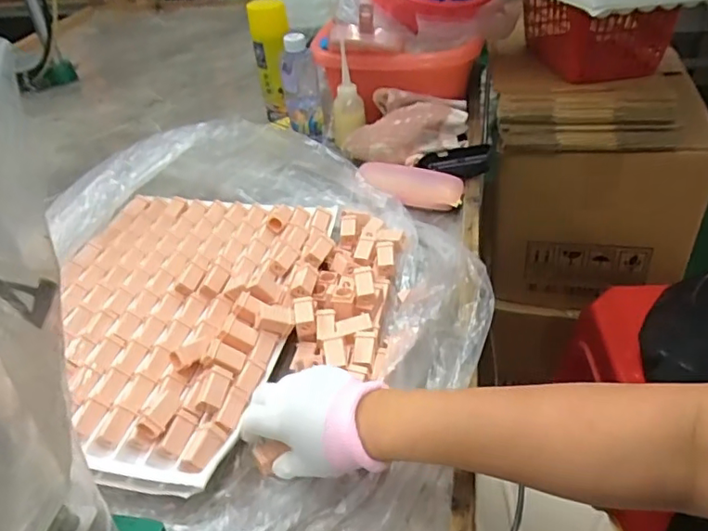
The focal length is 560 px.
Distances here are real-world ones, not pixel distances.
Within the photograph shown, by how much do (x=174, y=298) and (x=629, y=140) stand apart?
65.5 cm

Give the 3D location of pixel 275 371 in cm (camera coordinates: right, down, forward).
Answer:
(-7.7, 10.4, 55.3)

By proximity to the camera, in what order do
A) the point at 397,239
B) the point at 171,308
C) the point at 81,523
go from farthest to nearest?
the point at 397,239 > the point at 171,308 > the point at 81,523

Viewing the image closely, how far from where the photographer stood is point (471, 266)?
0.595m

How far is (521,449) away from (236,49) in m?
1.270

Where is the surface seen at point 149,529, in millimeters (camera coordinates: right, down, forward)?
(-90, 117, 252)

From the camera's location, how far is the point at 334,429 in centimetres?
40.3

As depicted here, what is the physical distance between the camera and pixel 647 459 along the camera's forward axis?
1.140ft

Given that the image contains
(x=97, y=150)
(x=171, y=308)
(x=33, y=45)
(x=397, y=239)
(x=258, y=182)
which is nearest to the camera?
(x=171, y=308)

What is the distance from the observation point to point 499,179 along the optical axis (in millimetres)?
896

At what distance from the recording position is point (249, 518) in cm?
42.8

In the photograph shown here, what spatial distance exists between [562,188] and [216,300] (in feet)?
1.884

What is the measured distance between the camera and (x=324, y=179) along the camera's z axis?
77.4 centimetres

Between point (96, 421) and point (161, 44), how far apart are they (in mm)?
1241

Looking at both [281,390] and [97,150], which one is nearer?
[281,390]

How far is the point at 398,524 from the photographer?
436 mm

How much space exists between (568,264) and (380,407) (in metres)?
0.664

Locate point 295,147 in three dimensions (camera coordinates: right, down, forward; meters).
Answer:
(-0.077, -0.157, 0.750)

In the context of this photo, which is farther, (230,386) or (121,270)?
(121,270)

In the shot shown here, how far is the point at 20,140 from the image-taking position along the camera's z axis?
1.095 m

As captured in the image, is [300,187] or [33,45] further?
[33,45]

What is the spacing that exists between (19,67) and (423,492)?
4.144ft

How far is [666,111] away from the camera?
2.568 feet
